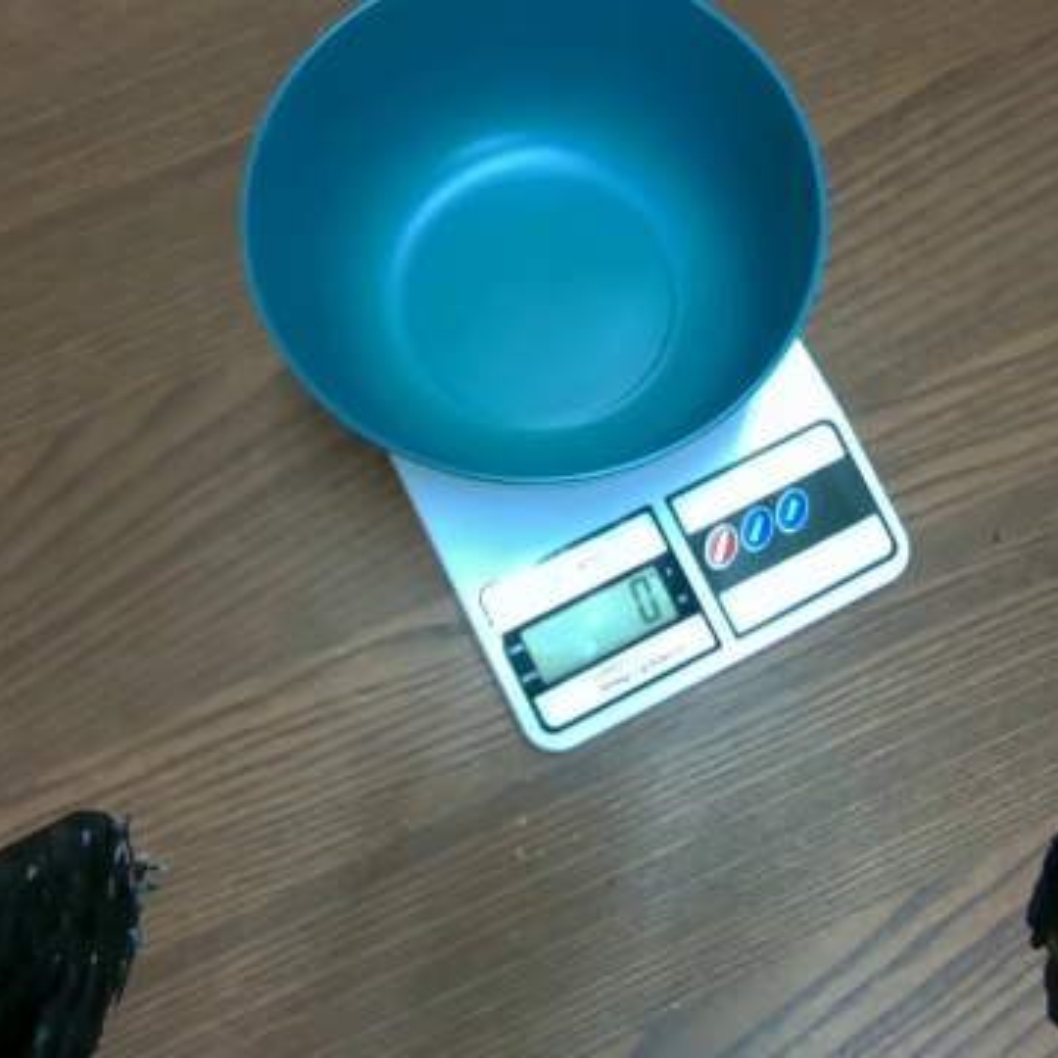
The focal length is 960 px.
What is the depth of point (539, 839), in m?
0.331
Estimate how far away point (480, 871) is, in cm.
32.9
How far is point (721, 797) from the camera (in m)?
0.336
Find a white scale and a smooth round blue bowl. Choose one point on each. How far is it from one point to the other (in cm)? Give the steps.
White scale: pixel (639, 574), depth ≈ 33.3 cm
Smooth round blue bowl: pixel (533, 180), depth ≈ 34.5 cm
Gap across the image ≈ 14.7 cm
Depth gap = 34.5 − 33.3 = 1.2 cm
Total distance = √(gap across the image² + depth gap²) = √(14.7² + 1.2²) = 14.7 cm
